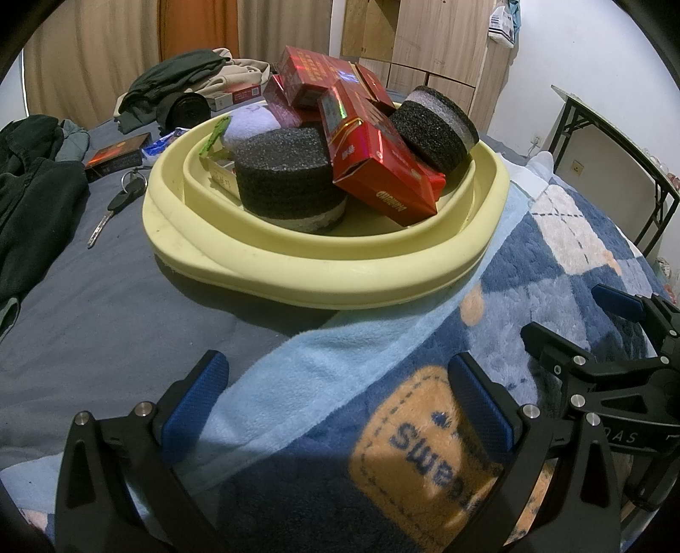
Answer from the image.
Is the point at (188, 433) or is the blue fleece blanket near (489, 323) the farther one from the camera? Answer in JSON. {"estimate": "blue fleece blanket near (489, 323)"}
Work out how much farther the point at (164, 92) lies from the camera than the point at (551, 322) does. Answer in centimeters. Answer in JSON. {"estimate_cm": 16.4}
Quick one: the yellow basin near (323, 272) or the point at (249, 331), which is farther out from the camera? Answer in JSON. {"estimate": "point at (249, 331)"}
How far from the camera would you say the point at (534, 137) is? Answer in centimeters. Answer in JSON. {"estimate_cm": 128.2}
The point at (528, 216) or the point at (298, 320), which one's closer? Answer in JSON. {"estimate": "point at (298, 320)"}
